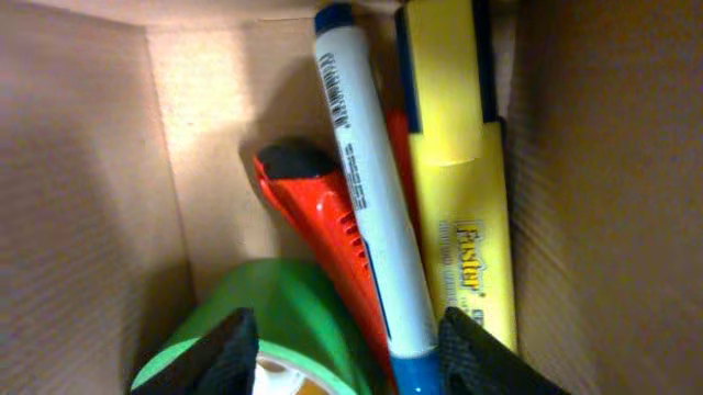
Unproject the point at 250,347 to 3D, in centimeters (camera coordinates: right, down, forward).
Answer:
(-2.6, 3.8, 9.0)

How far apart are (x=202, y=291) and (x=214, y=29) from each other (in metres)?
0.111

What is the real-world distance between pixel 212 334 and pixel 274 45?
9.8cm

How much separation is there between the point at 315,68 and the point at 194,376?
0.102 meters

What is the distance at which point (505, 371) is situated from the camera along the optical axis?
61 mm

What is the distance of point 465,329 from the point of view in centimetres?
7.9

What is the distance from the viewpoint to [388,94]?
0.413 ft

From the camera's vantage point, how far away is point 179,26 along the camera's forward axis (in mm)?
129

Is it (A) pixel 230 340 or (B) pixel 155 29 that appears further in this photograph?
(B) pixel 155 29

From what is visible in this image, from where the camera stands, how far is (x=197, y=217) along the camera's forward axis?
0.499 feet

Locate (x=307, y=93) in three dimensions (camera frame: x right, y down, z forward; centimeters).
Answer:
(-1.7, -3.8, 13.0)

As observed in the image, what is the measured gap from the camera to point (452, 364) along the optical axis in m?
0.085

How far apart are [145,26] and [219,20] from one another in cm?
3.0

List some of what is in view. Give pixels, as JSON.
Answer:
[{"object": "yellow highlighter", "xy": [461, 188]}, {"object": "white marker", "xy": [368, 209]}, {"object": "green tape roll", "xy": [258, 313]}]

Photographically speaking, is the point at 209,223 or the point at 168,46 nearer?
the point at 168,46

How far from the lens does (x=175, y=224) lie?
15.3 centimetres

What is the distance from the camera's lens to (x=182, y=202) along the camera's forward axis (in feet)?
0.494
